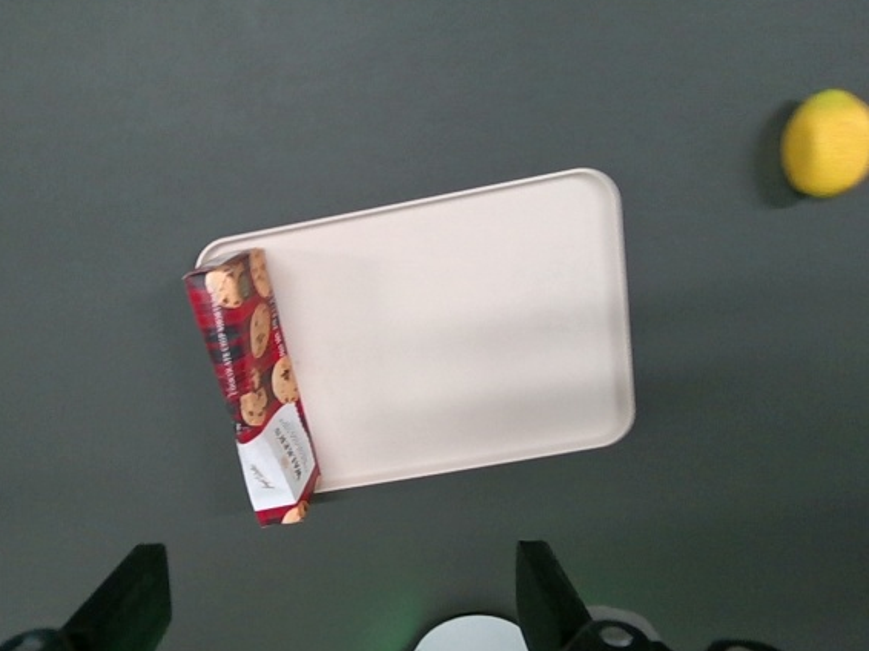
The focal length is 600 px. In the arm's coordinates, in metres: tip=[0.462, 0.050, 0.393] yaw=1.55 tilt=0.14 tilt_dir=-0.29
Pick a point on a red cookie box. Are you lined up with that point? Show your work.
Red cookie box: pixel (229, 290)
Spot straight below the gripper: (378, 299)
Offset right in the picture ≈ -0.098 m
Offset up in the picture ≈ 0.022 m
Picture right, in the arm's axes = (cos(yaw), sin(yaw)) = (cos(1.55), sin(1.55)) = (0.021, 1.000)
Picture up, in the arm's axes = (-sin(yaw), cos(yaw)) = (-1.000, 0.021)
Move = offset right · picture right + offset up · picture up = -0.098 · (0.021, 1.000) + 0.022 · (-1.000, 0.021) = (-0.024, -0.098) m
Target = tip + move = (0.462, 0.050) + (-0.024, -0.098) = (0.438, -0.048) m
Distance to move = √((-0.024)² + (-0.098)²) = 0.101 m
Lined up (within 0.02 m)? 0.101 ≥ 0.02, so no
